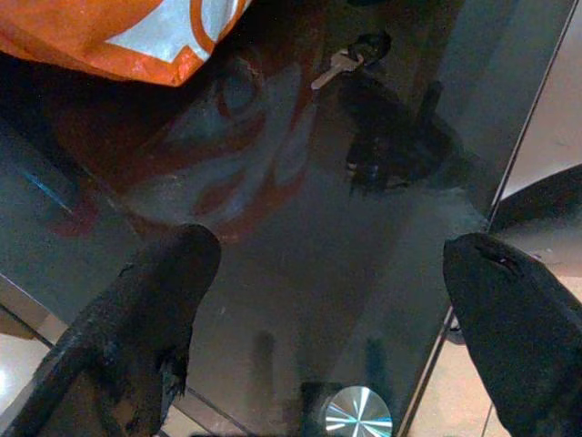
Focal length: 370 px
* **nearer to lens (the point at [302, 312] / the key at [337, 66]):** The point at [302, 312].
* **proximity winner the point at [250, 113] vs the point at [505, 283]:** The point at [505, 283].
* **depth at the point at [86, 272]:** 20 cm.
